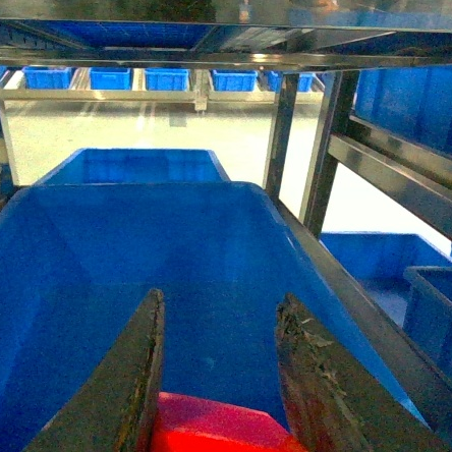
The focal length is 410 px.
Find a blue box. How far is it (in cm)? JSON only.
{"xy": [91, 166], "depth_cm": 99.3}
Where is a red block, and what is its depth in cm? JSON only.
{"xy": [189, 424], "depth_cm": 7.7}
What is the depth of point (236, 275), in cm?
62.0
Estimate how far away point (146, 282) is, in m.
0.627
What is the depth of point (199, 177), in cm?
101.7
